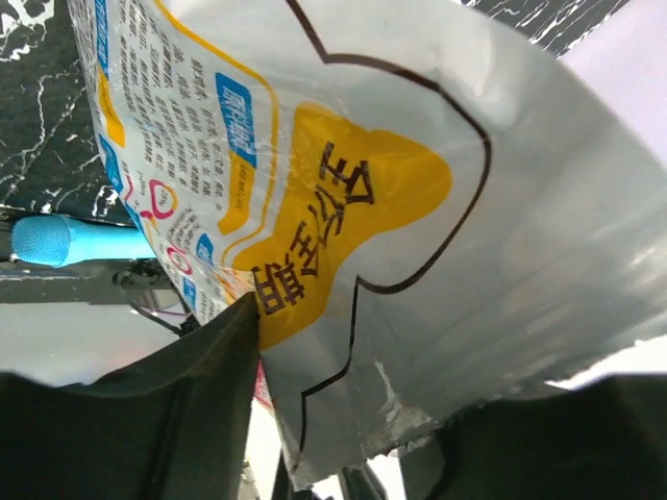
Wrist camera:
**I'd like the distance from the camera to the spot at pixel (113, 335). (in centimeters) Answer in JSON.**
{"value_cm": 64.5}

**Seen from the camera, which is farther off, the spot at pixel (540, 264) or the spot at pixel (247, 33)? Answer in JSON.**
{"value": "spot at pixel (247, 33)"}

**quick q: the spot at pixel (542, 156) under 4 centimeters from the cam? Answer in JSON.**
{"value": false}

